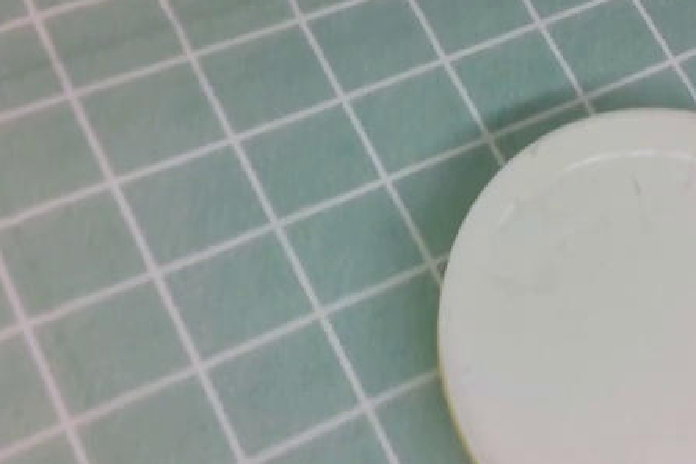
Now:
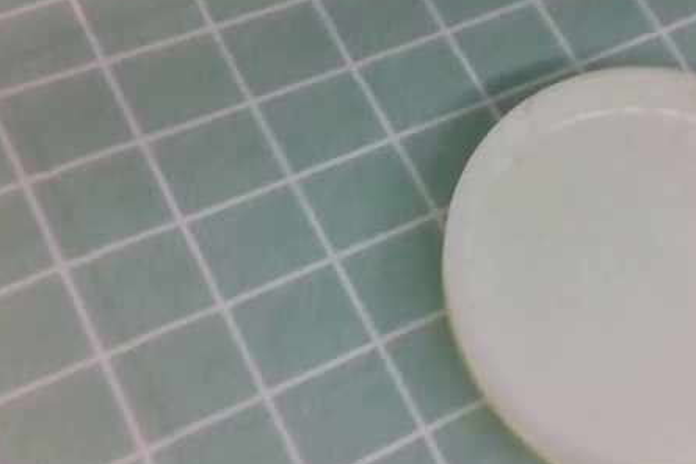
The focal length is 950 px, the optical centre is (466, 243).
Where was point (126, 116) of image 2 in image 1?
[96, 153]
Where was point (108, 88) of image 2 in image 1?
[77, 121]
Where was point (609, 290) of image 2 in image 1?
[615, 353]
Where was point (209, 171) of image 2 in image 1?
[185, 215]
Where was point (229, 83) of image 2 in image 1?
[209, 118]
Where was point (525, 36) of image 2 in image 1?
[528, 67]
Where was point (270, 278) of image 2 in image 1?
[251, 334]
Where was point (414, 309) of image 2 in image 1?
[407, 369]
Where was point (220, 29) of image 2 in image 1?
[199, 57]
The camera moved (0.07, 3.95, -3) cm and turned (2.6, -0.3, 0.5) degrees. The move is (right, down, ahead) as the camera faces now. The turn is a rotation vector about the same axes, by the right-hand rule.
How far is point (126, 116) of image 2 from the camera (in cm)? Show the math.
Same point in image 1: (96, 153)
Lens distortion: small
Corrected for the turn = (96, 153) rotated by (-2.6, 0.3, -0.5) degrees = (102, 200)
Shift in y = 200 - 116 = 84 px
Pixels from centre = 200 - 243 = -43 px
Depth = (focal length · move down - pixels from centre · move ahead) / shift = (950 · 3.95 - (-43) · (-3)) / 84 = (3752.5 - 129) / 84 = 3623.5 / 84 = 43.1 cm
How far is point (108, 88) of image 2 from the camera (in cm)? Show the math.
Same point in image 1: (77, 121)
Lens distortion: small
Corrected for the turn = (77, 121) rotated by (-2.6, 0.3, -0.5) degrees = (84, 168)
Shift in y = 168 - 88 = 80 px
Pixels from centre = 168 - 243 = -75 px
Depth = (focal length · move down - pixels from centre · move ahead) / shift = (950 · 3.95 - (-75) · (-3)) / 80 = (3752.5 - 225) / 80 = 3527.5 / 80 = 44.1 cm
